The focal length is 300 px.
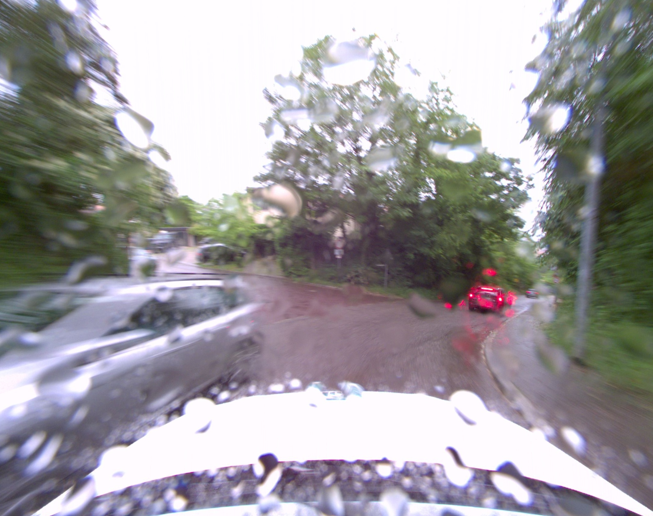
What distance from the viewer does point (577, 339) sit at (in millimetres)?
4740

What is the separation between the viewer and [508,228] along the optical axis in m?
28.0

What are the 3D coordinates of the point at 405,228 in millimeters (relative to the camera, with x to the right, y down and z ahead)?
(4948, -1801, 18579)

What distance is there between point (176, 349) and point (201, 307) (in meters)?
0.64

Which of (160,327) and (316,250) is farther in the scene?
(316,250)

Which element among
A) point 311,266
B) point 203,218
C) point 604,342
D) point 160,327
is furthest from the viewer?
point 203,218

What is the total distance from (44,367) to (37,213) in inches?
421

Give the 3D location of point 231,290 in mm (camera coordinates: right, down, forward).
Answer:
(-1323, 455, 4153)

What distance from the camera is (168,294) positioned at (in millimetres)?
3014

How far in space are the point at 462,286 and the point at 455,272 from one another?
376 centimetres

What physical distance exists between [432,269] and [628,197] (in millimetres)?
17686

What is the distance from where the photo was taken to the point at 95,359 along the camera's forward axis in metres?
2.14

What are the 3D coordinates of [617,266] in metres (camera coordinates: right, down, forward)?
(5.23, 0.16, 5.24)

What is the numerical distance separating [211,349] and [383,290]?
15.9 m

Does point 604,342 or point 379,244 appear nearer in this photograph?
point 604,342

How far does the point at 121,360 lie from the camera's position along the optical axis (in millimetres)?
2297

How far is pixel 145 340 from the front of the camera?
242cm

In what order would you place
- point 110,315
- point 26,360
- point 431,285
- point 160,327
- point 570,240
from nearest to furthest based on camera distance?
point 26,360
point 160,327
point 110,315
point 570,240
point 431,285

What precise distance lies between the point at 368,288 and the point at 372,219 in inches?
164

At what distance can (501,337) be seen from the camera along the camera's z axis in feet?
24.9

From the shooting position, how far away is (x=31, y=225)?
8.69 metres

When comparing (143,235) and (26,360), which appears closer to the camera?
(26,360)

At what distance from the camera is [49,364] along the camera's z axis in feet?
6.33
